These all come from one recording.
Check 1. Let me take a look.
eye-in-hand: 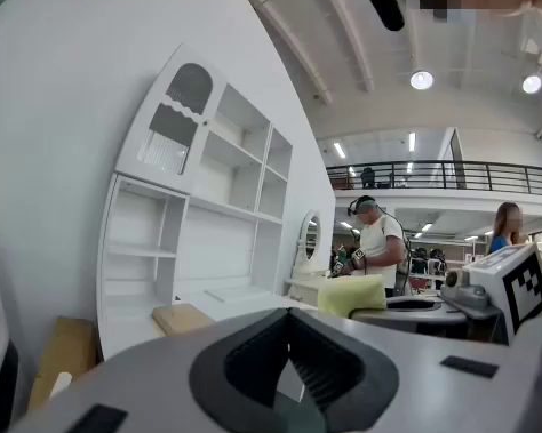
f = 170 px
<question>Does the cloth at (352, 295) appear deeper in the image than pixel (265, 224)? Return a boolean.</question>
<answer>false</answer>
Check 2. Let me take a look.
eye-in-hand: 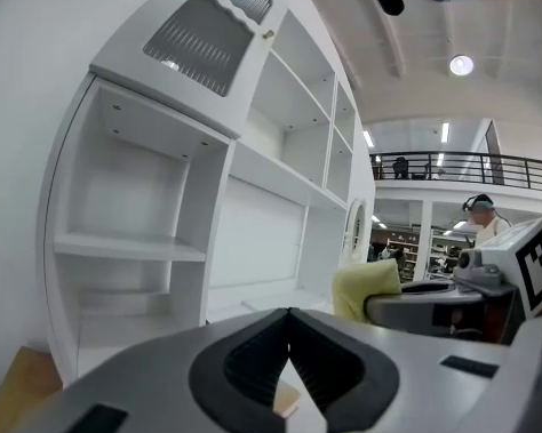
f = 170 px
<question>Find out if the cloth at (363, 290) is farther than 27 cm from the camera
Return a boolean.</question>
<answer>false</answer>
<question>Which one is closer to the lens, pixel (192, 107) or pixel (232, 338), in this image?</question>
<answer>pixel (232, 338)</answer>
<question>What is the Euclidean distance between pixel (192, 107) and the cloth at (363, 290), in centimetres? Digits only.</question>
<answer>36.5</answer>
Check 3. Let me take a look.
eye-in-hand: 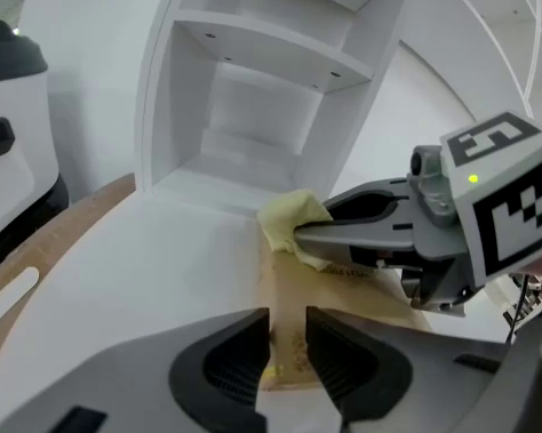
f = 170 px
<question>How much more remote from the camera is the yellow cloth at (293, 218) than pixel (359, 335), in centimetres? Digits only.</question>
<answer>8.6</answer>
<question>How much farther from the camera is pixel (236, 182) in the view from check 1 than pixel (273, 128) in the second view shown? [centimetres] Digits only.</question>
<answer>38.3</answer>
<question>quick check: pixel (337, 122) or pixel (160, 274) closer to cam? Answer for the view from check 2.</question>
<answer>pixel (160, 274)</answer>
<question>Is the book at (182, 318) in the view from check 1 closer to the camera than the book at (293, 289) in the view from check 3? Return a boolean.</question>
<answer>false</answer>
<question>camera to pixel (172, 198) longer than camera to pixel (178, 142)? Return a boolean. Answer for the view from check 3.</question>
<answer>false</answer>
